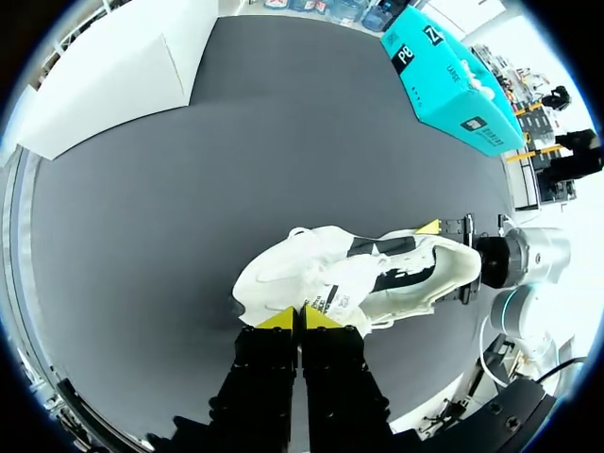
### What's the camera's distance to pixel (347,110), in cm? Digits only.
26.1

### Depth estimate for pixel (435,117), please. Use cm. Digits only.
27.1

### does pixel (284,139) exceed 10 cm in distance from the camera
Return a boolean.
True

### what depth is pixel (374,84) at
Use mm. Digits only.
279

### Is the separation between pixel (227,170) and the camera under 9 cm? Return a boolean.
False

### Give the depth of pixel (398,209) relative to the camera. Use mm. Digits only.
273

